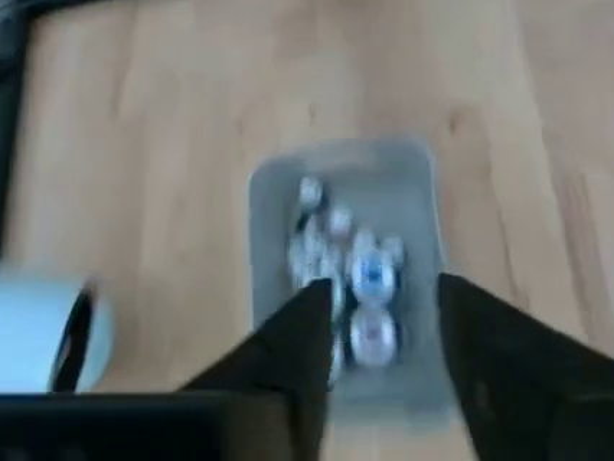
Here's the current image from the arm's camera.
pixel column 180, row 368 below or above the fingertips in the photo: below
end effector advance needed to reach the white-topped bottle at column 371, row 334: 21 cm
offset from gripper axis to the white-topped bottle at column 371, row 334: right 1 cm, down 16 cm
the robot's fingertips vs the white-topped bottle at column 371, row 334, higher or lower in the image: higher
